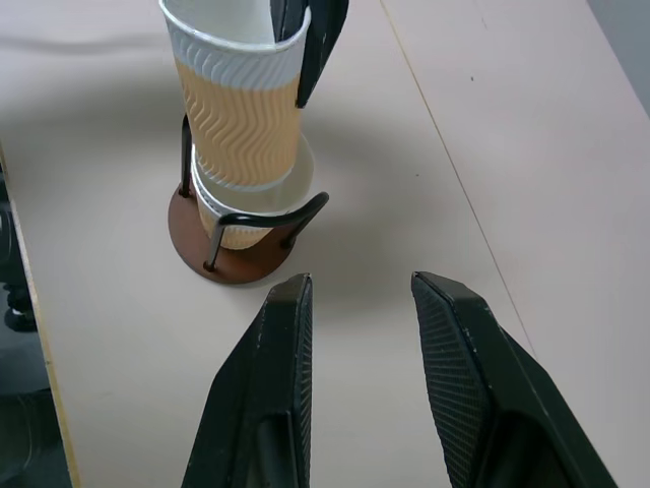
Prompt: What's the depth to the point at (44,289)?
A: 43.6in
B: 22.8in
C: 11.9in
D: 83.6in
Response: C

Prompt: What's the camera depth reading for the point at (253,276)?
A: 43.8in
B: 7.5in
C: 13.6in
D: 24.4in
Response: C

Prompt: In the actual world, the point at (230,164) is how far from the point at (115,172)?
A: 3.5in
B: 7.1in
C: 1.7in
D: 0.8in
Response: B

